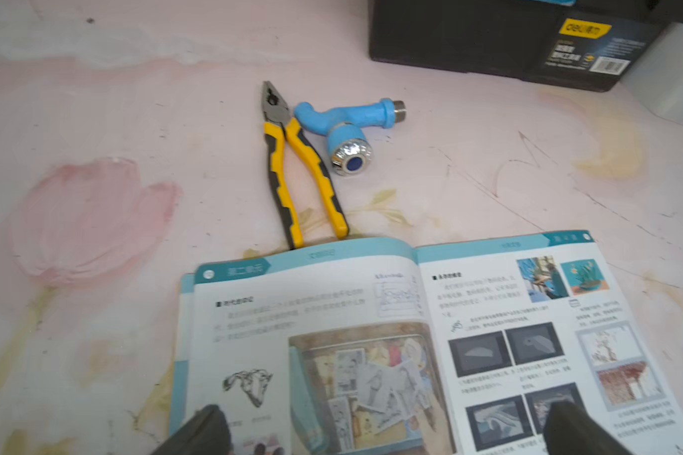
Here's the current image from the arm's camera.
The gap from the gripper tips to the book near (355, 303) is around 6 in.
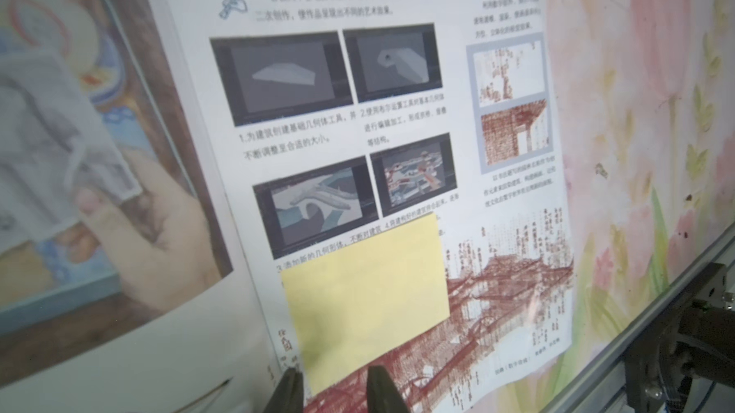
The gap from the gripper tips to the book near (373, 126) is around 4 in.
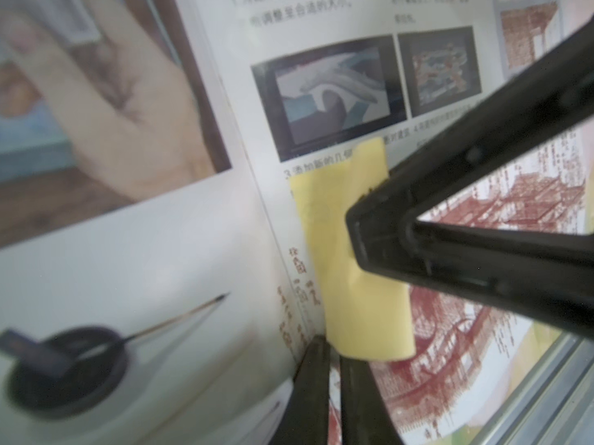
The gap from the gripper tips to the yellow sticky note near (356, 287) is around 1 in.
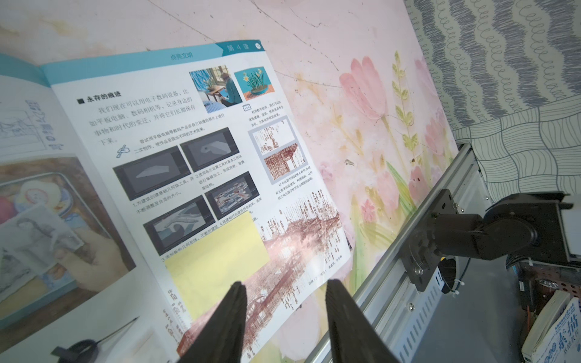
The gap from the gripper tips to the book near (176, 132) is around 6 in.
